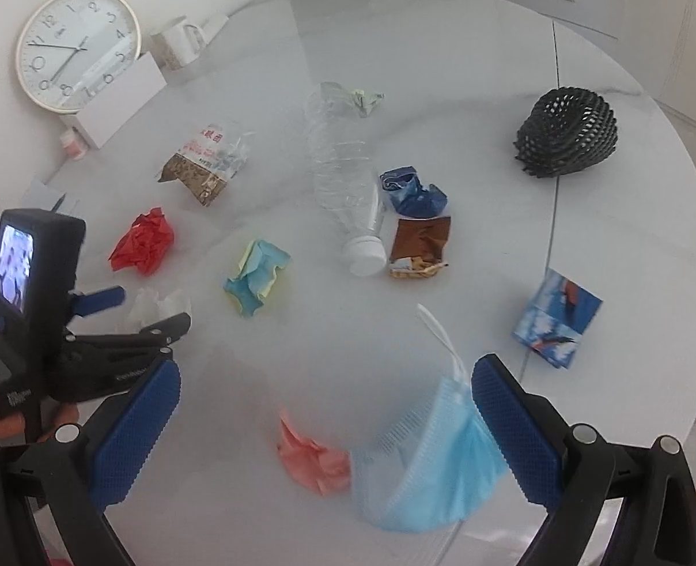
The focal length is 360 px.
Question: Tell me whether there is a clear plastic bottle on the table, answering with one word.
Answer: Yes

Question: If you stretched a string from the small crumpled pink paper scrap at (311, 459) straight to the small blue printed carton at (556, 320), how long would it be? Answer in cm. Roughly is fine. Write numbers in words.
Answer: Nineteen centimetres

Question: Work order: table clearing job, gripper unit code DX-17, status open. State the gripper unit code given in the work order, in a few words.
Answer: DX-17

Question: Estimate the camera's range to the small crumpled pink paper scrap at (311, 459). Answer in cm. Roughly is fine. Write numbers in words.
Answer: Twenty-one centimetres

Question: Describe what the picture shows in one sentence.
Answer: Black gripper jaws with blue pads reach over a white marbled table scattered with crumpled wrappers, a clear plastic bottle, a light blue face mask and a black mesh sleeve, with a round clock and a white mug near the back.

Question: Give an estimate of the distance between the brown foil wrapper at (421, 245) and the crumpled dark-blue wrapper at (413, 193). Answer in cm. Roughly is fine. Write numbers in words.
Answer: Five centimetres

